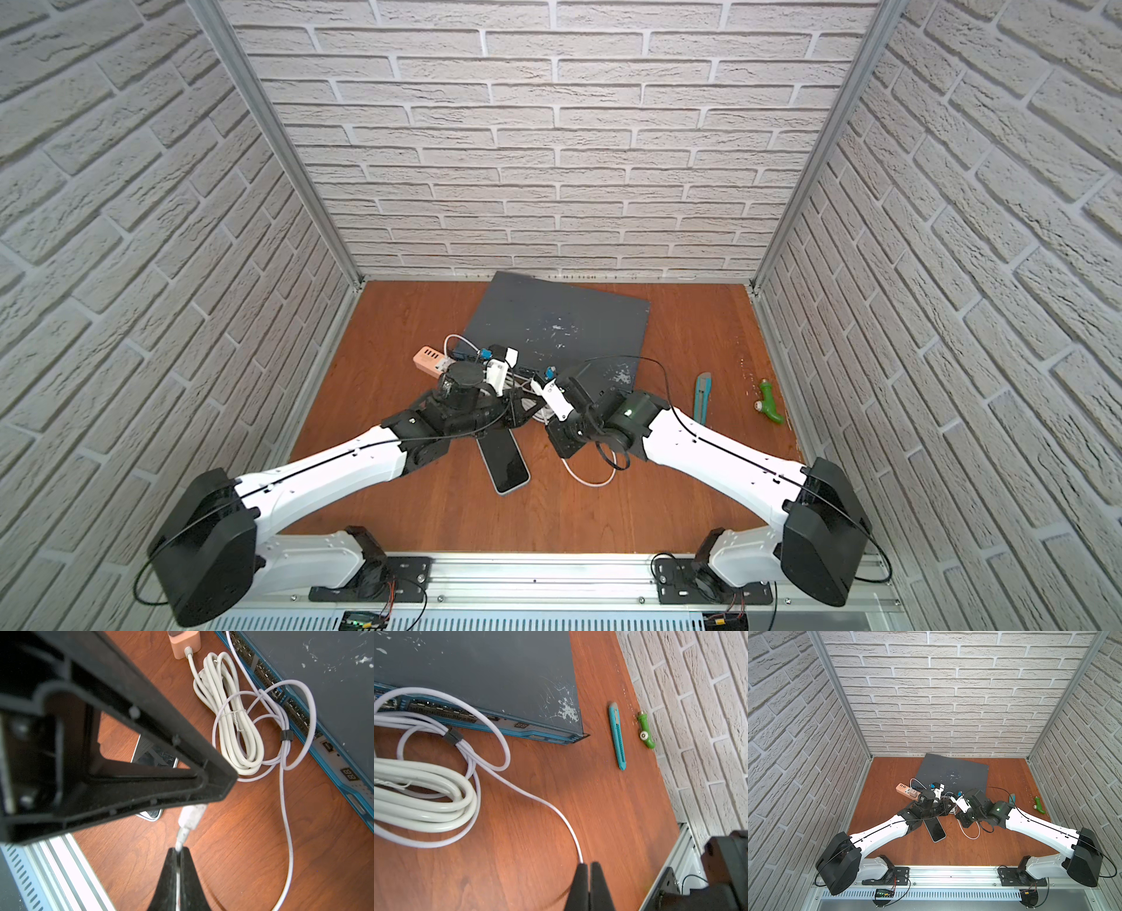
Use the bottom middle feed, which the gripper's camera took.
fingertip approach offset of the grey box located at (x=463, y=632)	6.9 inches
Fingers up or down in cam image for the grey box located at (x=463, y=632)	up
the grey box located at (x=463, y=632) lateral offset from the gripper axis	5.2 inches left
